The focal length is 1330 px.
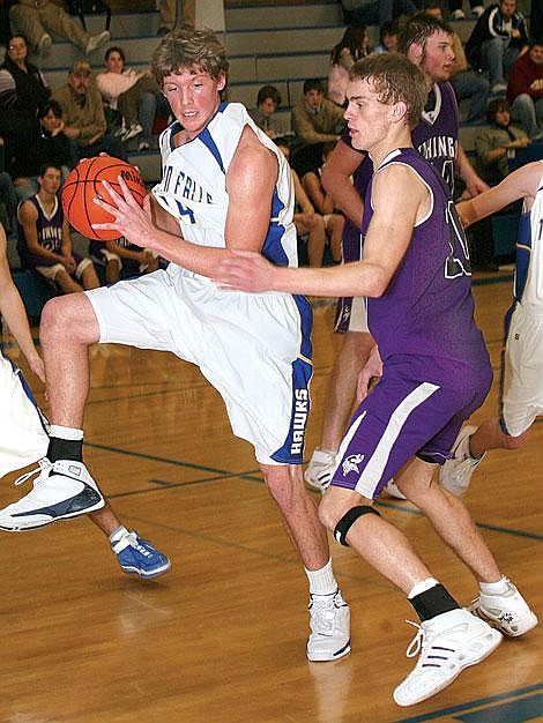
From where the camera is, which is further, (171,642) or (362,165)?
(362,165)

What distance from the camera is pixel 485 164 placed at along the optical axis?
1438 cm

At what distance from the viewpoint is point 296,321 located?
13.7 ft

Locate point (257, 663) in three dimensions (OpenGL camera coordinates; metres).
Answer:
(-0.04, -0.88, -3.87)

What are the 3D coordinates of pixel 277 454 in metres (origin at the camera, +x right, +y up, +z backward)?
(0.02, -0.28, -4.04)

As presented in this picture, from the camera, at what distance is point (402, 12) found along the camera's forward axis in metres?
15.5

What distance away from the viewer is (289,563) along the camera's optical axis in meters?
4.86

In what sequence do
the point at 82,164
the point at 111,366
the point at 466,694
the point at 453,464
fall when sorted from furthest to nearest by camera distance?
the point at 111,366, the point at 453,464, the point at 82,164, the point at 466,694

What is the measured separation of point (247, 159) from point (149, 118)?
32.5 ft

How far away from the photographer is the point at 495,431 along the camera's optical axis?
5.24 m

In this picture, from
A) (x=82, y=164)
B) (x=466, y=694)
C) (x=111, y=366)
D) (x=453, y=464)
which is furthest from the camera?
(x=111, y=366)

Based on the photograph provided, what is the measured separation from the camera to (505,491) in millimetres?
5727

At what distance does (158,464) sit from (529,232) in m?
2.54

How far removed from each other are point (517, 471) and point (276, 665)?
2.50 metres

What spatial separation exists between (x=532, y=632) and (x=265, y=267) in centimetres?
146

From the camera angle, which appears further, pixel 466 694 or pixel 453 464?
pixel 453 464

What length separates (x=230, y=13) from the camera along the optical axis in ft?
51.8

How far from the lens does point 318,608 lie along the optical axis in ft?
13.0

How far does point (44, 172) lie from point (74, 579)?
7.29 metres

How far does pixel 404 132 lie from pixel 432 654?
1.41m

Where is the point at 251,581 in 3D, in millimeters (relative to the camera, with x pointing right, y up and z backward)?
(-71, -772, -4652)

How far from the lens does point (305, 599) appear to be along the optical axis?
4441mm

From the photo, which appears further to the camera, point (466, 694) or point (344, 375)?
point (344, 375)
